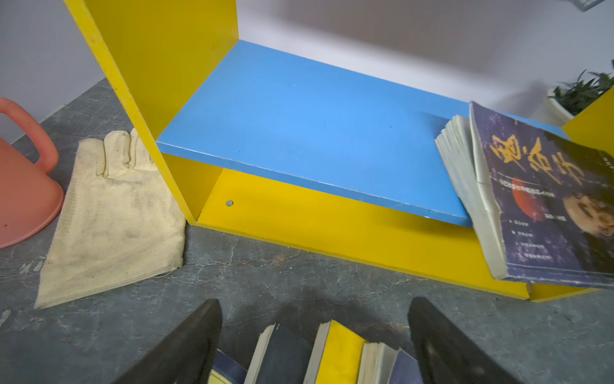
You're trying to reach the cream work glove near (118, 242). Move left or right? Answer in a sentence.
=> The lateral correction needed for the cream work glove is to the left.
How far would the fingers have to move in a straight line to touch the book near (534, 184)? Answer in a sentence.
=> The distance separating the book near (534, 184) from the fingertips is 236 mm.
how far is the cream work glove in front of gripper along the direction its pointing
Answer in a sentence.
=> The approach depth from the fingertips to the cream work glove is about 147 mm.
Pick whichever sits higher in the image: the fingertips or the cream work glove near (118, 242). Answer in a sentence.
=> The cream work glove near (118, 242) is higher in the image.
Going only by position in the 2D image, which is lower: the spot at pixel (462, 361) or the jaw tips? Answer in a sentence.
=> In the 2D image, the spot at pixel (462, 361) appears lower than the jaw tips.
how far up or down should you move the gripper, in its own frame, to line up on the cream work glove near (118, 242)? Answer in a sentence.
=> For the arm to point straight at the cream work glove near (118, 242), its up/down shift in the tool frame is 82 mm down.
